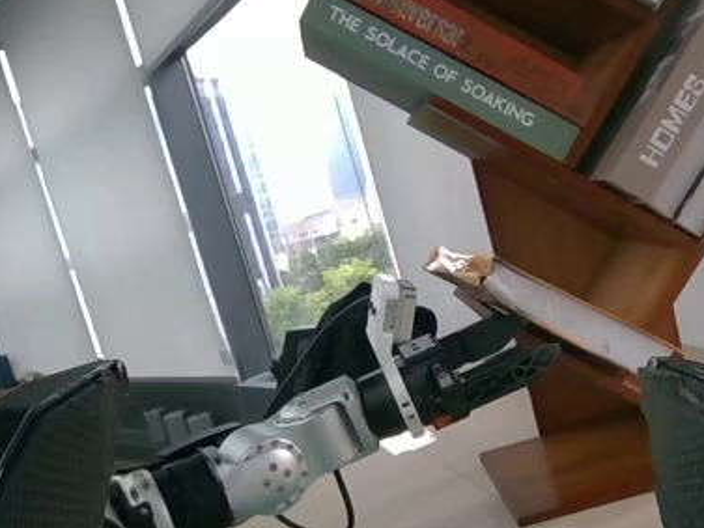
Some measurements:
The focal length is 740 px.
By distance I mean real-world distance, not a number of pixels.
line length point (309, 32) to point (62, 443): 52 centimeters
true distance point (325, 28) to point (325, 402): 27 centimeters
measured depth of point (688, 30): 54 centimeters
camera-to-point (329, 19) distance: 54 centimeters
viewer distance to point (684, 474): 9 centimeters
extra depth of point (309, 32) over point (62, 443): 48 centimeters
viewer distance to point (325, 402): 53 centimeters
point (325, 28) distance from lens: 54 centimeters
